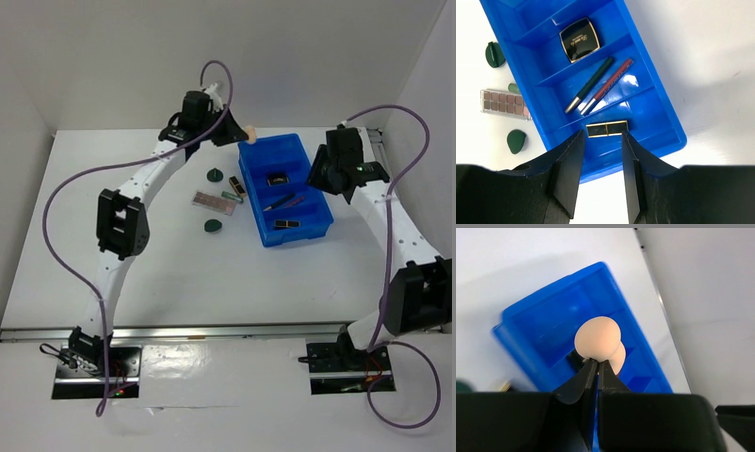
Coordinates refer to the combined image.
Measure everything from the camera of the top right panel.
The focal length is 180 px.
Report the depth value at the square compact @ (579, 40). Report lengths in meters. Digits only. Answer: 0.314
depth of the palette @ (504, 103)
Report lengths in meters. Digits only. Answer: 0.392
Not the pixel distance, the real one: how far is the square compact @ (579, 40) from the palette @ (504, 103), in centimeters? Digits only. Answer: 21.9
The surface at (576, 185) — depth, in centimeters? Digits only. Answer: 11.5
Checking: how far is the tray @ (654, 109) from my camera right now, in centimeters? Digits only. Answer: 31.5
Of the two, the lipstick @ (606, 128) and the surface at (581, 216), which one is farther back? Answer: surface at (581, 216)
